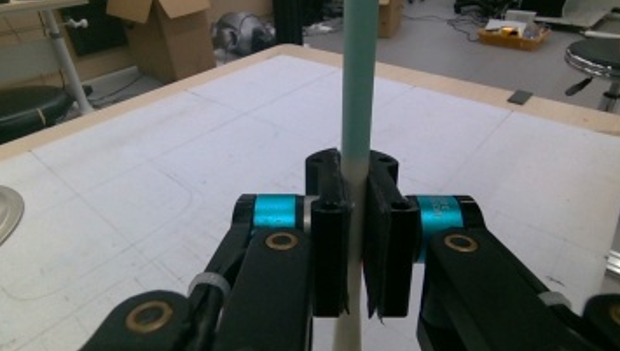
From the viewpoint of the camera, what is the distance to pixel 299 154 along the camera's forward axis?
38.1 centimetres

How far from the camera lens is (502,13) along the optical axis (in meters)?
3.051

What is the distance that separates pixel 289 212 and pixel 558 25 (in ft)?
11.477

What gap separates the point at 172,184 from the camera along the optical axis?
1.149ft

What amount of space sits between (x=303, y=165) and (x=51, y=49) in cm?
186.3

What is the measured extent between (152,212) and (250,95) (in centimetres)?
24.2

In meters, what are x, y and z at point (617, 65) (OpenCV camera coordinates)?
(0.841, -0.301, 1.016)

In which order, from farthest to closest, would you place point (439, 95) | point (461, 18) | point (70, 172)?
point (461, 18) → point (439, 95) → point (70, 172)

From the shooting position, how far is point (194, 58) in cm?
221.6

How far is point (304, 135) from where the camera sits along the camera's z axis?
41.4cm

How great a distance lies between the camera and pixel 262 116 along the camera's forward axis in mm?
455

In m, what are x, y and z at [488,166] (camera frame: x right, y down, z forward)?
(0.166, -0.008, 0.351)

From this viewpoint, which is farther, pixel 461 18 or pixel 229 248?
pixel 461 18

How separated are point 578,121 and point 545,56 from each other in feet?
7.851

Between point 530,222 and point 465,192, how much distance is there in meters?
0.053

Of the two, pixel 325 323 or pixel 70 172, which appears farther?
pixel 70 172

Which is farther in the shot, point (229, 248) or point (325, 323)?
point (325, 323)

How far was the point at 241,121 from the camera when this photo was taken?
446 millimetres

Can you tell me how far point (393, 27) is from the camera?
289.6 centimetres

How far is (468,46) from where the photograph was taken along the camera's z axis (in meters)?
2.609

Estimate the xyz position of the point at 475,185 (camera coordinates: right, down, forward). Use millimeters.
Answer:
(144, 9, 329)

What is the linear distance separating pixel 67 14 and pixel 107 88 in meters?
0.467

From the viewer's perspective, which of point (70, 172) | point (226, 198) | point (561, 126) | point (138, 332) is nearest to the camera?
point (138, 332)
